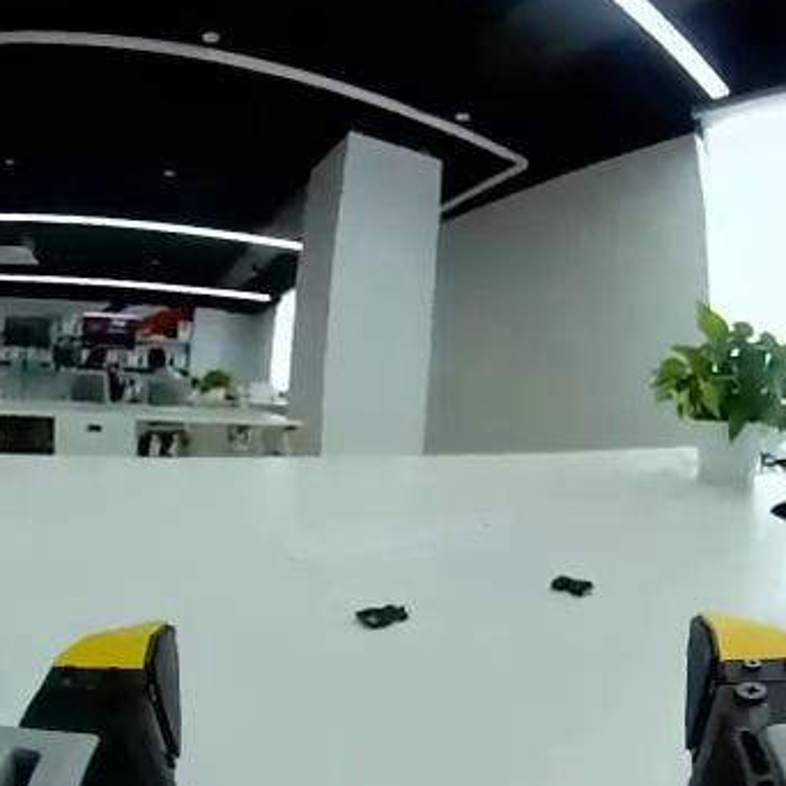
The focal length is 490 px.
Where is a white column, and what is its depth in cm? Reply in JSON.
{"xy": [371, 217], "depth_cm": 278.0}
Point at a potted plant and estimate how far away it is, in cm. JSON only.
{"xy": [738, 382], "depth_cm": 79.7}
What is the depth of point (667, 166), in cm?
234.6
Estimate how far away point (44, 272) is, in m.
4.26
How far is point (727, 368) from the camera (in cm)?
84.4
